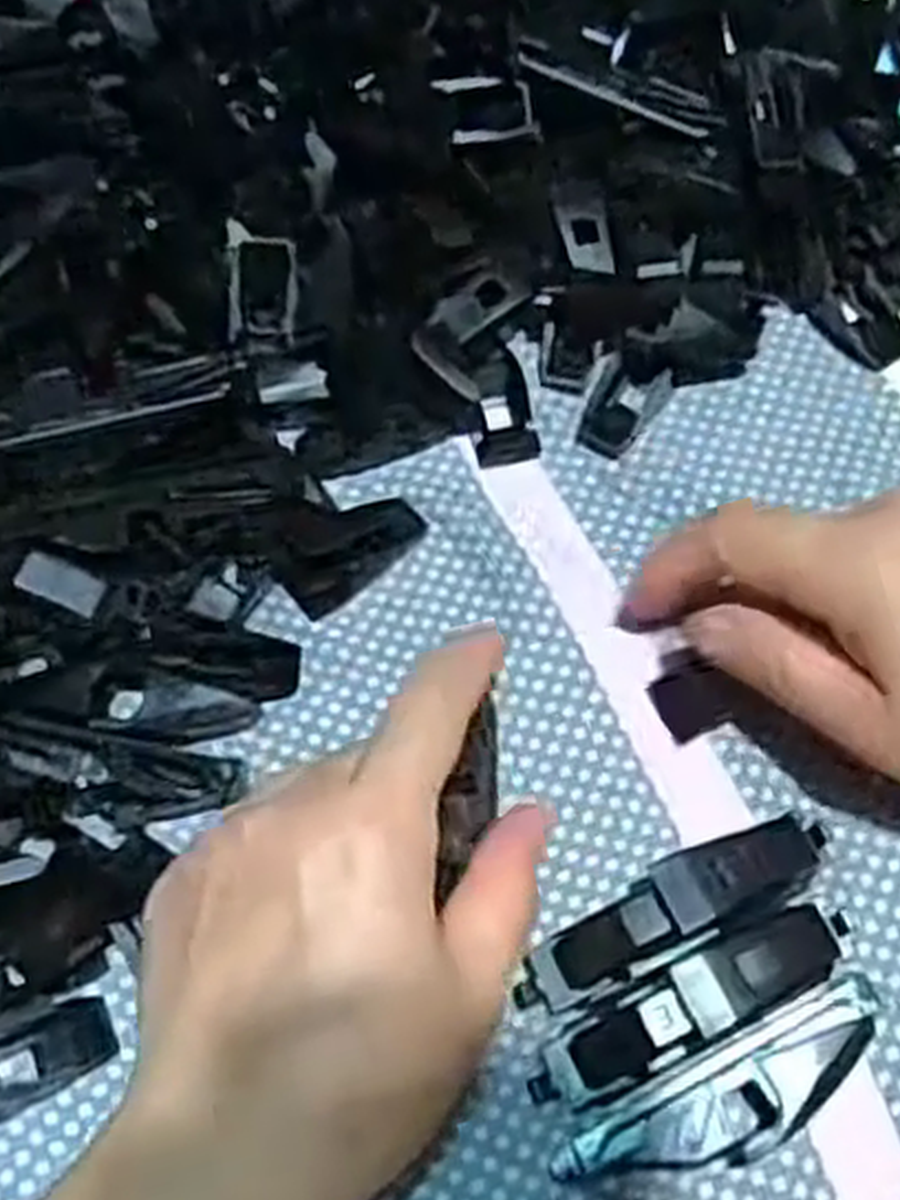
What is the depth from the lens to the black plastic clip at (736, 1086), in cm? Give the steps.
Edges: (551, 1177), (877, 1003)
True size across the line of sight ≈ 8.2 cm
Size in the image = √((877 - 551)² + (1177 - 1003)²) = 370 px
Focal length ≈ 1340 px
Depth = focal length · true size / size in the image = 1340 · 8.2 / 370 = 29.7 cm
